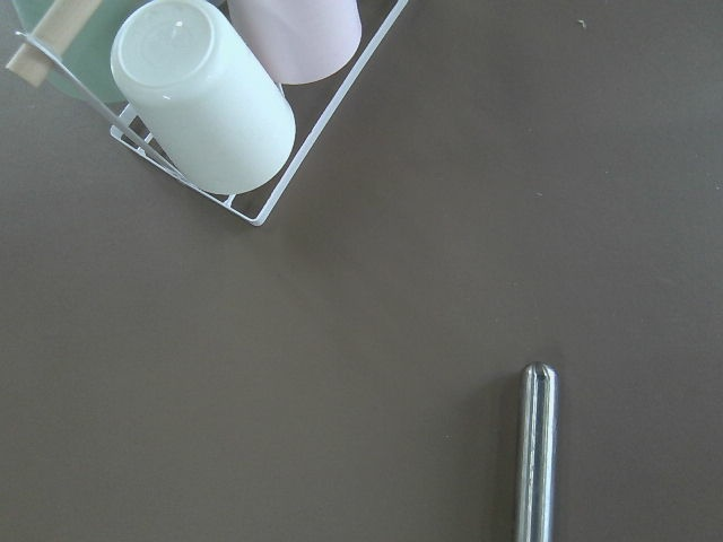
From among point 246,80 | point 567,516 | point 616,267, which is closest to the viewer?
point 246,80

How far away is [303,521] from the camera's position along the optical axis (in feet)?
1.152

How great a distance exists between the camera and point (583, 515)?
0.343m

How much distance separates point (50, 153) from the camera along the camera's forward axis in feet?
1.309

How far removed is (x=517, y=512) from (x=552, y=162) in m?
0.240

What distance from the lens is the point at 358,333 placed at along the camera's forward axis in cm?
36.8

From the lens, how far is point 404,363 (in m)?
0.364

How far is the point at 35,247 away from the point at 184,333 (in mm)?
132

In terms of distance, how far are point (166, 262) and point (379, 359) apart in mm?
169

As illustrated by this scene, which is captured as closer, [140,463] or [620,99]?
[140,463]

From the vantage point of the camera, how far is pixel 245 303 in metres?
0.375

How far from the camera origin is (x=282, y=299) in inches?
14.74

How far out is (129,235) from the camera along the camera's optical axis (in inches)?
15.21

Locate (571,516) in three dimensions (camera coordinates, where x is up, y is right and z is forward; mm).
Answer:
(-159, 137, 344)

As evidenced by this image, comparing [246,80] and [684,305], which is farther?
[684,305]

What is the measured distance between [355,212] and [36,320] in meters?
0.244

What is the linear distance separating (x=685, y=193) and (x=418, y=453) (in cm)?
26.2

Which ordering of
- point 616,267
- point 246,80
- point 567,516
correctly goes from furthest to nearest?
point 616,267
point 567,516
point 246,80

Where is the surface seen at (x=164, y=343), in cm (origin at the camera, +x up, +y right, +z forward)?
(-5.0, -14.0, 37.3)

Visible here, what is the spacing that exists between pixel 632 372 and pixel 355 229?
0.213 metres

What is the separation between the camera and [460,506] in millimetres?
348

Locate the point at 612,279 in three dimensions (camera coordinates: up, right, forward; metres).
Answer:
(-0.004, 0.175, 0.366)
